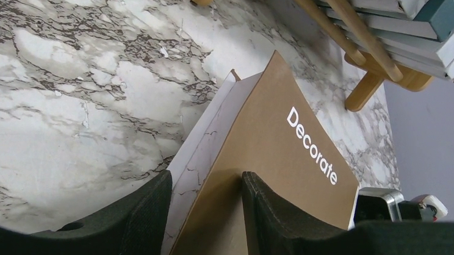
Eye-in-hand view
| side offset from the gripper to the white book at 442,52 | right by 245 mm |
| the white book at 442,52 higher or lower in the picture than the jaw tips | higher |
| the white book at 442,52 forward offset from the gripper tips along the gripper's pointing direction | 169 mm |
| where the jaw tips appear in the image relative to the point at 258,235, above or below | above |
